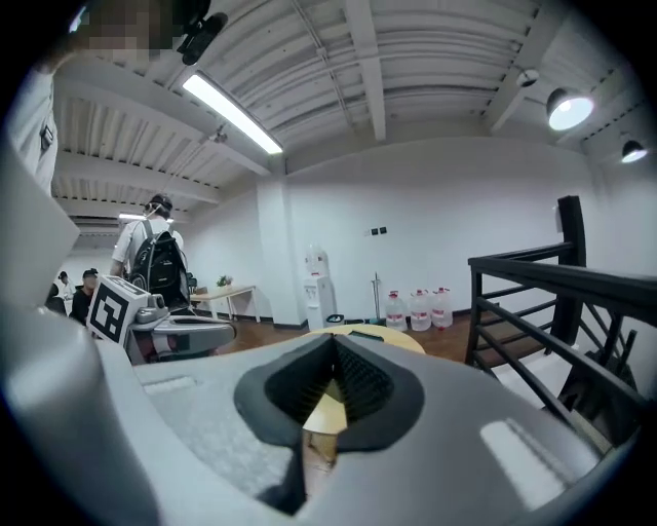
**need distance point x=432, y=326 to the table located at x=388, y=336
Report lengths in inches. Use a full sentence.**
The vector from point x=432, y=326 to the table located at x=388, y=336 has a length of 61 inches.

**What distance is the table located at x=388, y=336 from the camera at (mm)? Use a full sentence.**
In camera coordinates, the table located at x=388, y=336 has a depth of 622 millimetres.

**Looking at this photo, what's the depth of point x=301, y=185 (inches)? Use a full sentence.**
The depth of point x=301, y=185 is 87 inches.

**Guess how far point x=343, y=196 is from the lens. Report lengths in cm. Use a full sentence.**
The camera sees point x=343, y=196 at a depth of 206 centimetres.

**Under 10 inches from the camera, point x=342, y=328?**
no

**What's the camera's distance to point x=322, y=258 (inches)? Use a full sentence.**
In this image, the depth of point x=322, y=258 is roughly 82 inches.

